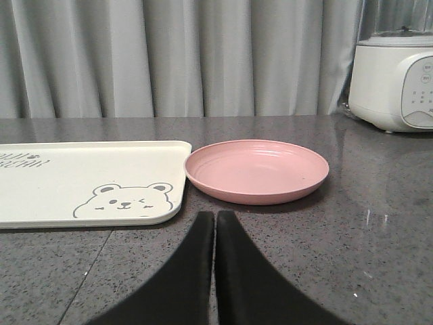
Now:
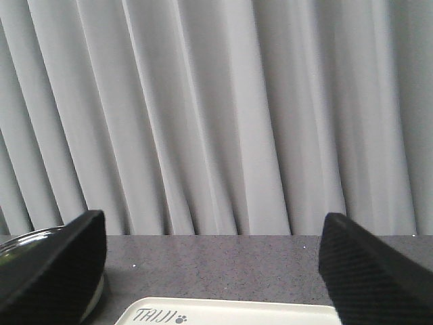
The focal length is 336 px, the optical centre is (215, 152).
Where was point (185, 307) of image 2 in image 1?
[36, 150]
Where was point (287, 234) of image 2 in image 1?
[151, 116]
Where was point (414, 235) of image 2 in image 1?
[252, 116]
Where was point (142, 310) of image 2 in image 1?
out of view
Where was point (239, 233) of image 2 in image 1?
[104, 117]
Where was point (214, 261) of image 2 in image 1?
[75, 130]
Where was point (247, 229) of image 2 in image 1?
[113, 114]
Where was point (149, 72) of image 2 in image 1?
out of view
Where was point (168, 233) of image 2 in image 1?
[25, 117]
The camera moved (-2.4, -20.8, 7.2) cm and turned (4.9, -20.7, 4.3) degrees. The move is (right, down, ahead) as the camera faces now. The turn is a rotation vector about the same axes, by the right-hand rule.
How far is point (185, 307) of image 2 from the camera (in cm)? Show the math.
Same point in image 1: (36, 150)
Lens distortion: small
With the camera's turn undone = (36, 150) rotated by (-4.9, 20.7, -4.3) degrees = (173, 185)
Shift in y = 185 − 307 = -122 px
Pixels from centre = 185 − 152 = 33 px
Depth = (focal length × move down − pixels from centre × move ahead) ÷ shift = (336 × (-20.8) − 33 × 7.2) ÷ (-122) = (-6988.8 − 237.6) ÷ (-122) = -7226.4 ÷ (-122) = 59.2 cm
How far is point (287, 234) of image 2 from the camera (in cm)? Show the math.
Same point in image 1: (151, 116)
Lens distortion: small
With the camera's turn undone = (151, 116) rotated by (-4.9, 20.7, -4.3) degrees = (272, 146)
Shift in y = 146 − 234 = -88 px
Pixels from centre = 146 − 152 = -6 px
Depth = (focal length × move down − pixels from centre × move ahead) ÷ shift = (336 × (-20.8) − (-6) × 7.2) ÷ (-88) = (-6988.8 − (-43.2)) ÷ (-88) = -6945.6 ÷ (-88) = 78.9 cm
